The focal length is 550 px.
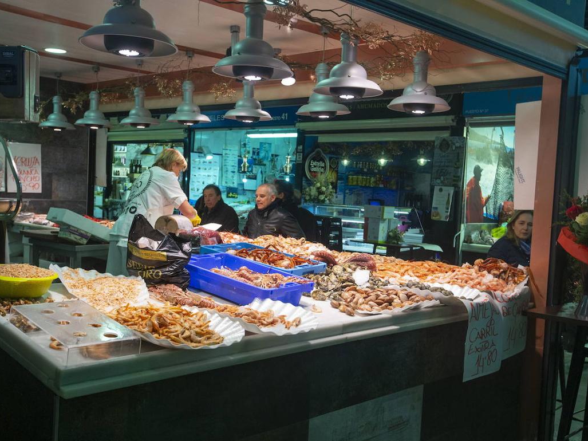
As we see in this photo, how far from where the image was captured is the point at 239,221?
32.8 ft

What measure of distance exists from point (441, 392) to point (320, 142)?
566cm

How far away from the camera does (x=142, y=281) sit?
132 inches

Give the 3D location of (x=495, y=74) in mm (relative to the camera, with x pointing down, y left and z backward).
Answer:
(-1684, -2328, -6381)

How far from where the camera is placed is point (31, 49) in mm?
3556

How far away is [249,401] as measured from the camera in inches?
103

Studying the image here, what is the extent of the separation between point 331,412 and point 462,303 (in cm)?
122

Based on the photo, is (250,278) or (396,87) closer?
(250,278)

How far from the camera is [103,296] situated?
10.2ft

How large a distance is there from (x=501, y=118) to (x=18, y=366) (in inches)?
237

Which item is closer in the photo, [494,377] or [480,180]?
[494,377]

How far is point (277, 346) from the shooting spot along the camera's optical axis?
269 cm

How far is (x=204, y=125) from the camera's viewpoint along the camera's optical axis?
10525mm

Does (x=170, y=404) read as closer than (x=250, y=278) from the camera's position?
Yes

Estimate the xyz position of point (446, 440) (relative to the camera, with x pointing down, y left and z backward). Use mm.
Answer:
(1467, -1019, -3684)

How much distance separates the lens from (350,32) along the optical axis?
4782 millimetres

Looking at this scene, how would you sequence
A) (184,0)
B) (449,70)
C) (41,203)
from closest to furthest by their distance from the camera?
(184,0)
(449,70)
(41,203)

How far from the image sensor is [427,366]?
3.51 m

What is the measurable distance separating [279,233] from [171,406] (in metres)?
4.80

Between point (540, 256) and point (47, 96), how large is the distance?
9616 millimetres

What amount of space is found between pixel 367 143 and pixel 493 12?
16.1ft

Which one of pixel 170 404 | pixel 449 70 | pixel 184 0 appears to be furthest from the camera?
pixel 449 70

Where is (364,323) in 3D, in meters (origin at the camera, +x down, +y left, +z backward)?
(0.58, -0.40, -3.12)
